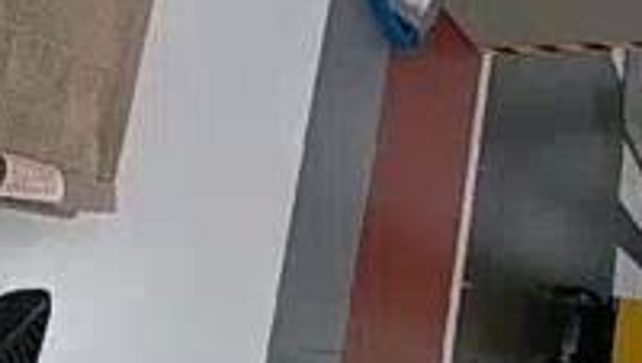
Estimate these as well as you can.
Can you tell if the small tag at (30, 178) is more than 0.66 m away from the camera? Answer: nope
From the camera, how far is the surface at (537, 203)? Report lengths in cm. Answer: 398.6 cm
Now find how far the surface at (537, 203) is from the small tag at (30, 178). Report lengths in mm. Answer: 3949 mm
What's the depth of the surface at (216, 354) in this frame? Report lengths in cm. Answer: 42.6 cm
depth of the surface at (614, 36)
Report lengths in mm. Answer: 2600 mm
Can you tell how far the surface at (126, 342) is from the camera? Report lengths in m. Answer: 0.366 m
